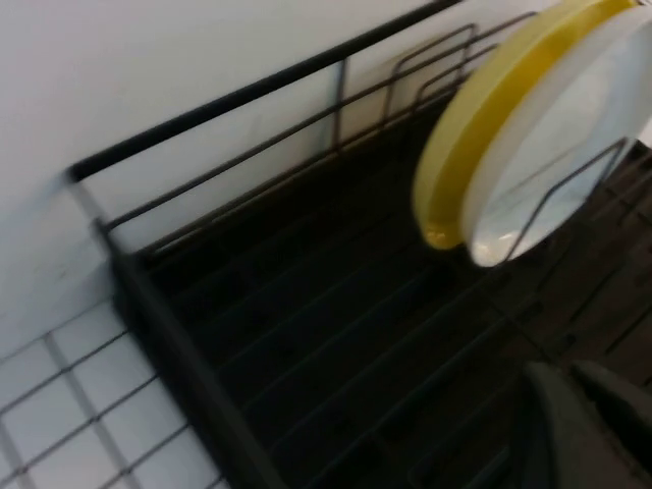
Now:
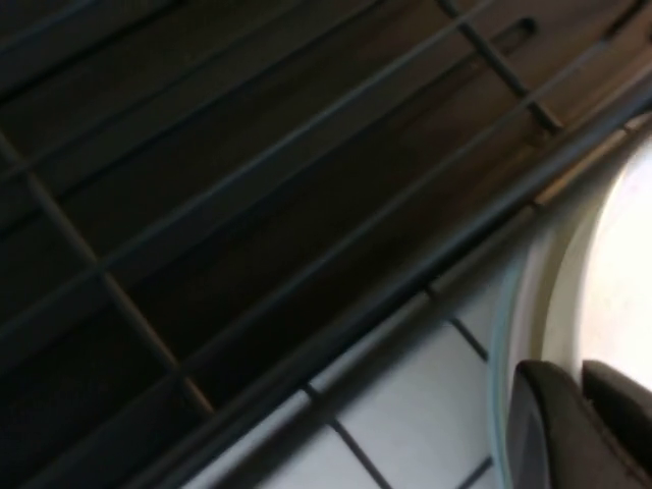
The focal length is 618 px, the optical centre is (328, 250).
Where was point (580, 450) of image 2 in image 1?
on the gripper
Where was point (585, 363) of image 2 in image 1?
on the gripper
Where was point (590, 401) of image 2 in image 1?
on the gripper
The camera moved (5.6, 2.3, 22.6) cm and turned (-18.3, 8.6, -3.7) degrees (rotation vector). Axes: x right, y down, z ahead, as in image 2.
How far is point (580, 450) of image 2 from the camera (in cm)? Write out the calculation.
Match in image 1: it moves with the camera, so can't triangulate
Estimated depth ≈ 8.2 cm
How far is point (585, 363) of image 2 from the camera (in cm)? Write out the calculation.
Match in image 1: it moves with the camera, so can't triangulate
Estimated depth ≈ 11.3 cm
